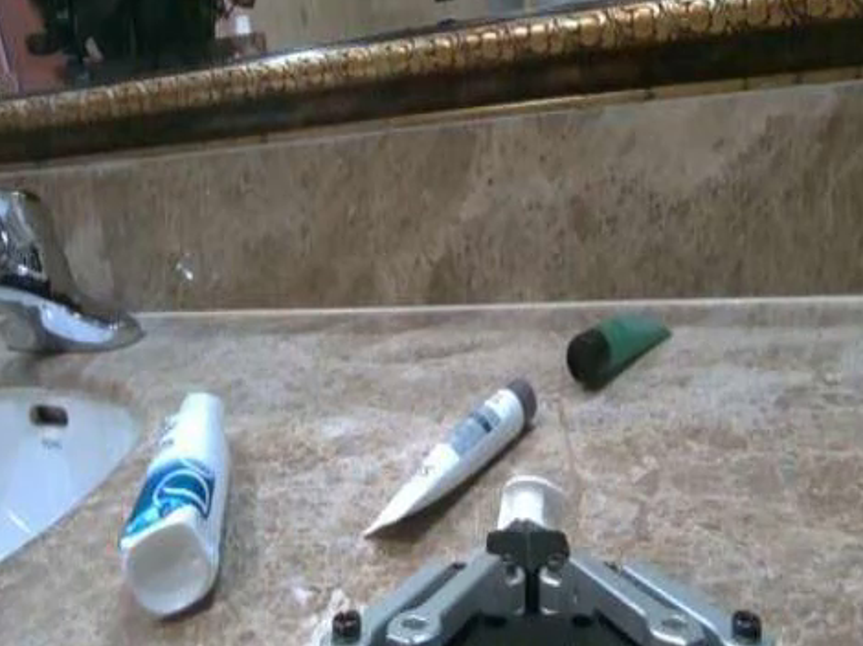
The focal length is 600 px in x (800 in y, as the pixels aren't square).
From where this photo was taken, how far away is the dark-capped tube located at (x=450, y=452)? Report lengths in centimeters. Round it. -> It's 30 centimeters away.
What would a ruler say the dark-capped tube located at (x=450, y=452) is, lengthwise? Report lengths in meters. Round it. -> It's 0.11 meters long.
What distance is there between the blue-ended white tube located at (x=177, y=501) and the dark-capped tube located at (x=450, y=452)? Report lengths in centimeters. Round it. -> ~12 centimeters
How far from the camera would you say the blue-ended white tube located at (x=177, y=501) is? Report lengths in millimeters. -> It's 256 millimeters away.
